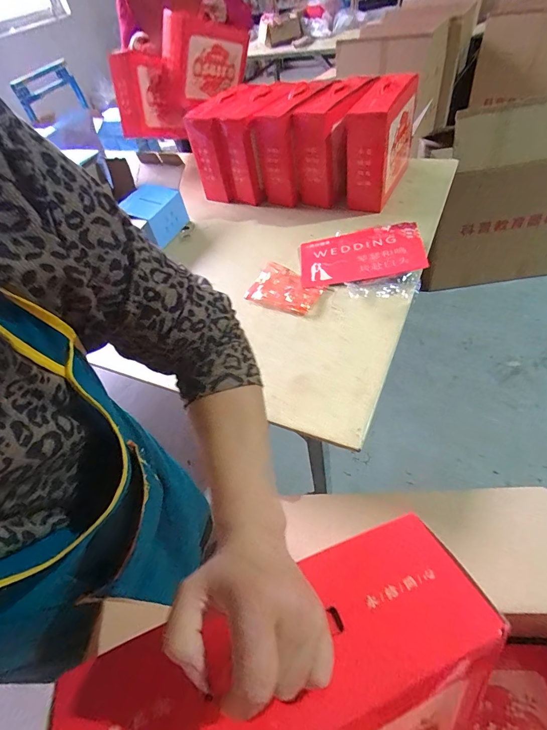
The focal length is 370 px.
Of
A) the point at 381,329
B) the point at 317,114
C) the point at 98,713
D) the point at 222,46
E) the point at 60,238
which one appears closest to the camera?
the point at 60,238

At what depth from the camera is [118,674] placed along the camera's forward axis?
28.3 cm

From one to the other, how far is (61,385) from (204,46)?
5.367 ft

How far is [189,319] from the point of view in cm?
32.9

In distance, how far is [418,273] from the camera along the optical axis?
934 mm

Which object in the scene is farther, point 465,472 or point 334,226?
point 465,472

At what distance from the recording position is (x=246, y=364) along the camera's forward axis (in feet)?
1.21

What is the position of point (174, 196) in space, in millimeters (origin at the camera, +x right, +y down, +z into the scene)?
(-348, -596, 1303)

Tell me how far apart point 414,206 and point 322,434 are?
3.092ft

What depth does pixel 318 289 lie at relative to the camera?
96.3 centimetres

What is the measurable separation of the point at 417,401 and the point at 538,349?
23.96 inches

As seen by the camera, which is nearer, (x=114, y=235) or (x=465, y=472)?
(x=114, y=235)

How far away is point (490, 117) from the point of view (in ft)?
4.65

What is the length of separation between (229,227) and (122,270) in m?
1.06

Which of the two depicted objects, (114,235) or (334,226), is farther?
(334,226)

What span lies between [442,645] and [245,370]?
269 millimetres

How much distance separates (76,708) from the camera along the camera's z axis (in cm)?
27.2

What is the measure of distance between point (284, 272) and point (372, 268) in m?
0.23

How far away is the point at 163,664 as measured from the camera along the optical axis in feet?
0.92

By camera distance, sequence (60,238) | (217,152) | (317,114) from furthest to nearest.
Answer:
(217,152)
(317,114)
(60,238)

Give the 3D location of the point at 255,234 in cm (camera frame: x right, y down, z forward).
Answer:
(-6.0, -42.9, 121.2)

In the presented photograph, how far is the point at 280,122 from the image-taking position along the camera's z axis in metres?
1.10

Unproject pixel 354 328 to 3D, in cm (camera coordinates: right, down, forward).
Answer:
(19.1, -8.6, 86.9)
